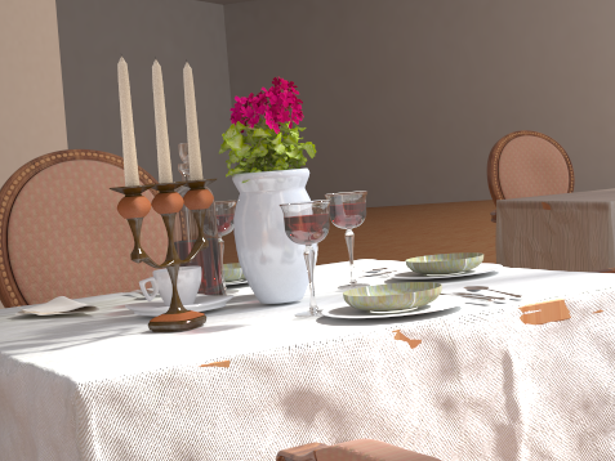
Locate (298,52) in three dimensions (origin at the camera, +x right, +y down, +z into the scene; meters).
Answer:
(-0.16, -3.29, 21.06)

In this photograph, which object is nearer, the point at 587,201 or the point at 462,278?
the point at 462,278

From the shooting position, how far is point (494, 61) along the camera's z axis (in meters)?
19.3

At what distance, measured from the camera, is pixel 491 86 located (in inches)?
762

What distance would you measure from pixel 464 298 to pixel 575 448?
0.23 meters

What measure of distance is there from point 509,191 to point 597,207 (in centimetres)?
118

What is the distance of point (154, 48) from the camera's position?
19744 millimetres

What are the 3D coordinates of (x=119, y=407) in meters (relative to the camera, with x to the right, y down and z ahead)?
(-0.17, 0.16, 1.10)

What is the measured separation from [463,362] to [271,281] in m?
0.33

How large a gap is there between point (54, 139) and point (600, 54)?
1413 centimetres

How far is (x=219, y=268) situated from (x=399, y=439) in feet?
1.55

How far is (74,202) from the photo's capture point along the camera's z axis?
2.36m

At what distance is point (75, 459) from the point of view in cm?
113

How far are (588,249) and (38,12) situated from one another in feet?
11.2

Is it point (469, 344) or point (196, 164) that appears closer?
point (469, 344)

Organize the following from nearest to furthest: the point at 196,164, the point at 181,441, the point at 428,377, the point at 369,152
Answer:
the point at 181,441 → the point at 428,377 → the point at 196,164 → the point at 369,152

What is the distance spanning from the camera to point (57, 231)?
2.33 meters

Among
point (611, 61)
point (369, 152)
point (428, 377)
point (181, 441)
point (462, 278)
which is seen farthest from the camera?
point (369, 152)

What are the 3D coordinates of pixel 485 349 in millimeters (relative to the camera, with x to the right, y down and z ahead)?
(202, 135, 1292)

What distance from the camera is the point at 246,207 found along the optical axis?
4.94ft

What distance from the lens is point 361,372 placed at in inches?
47.9

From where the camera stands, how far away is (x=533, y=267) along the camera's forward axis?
12.6 feet
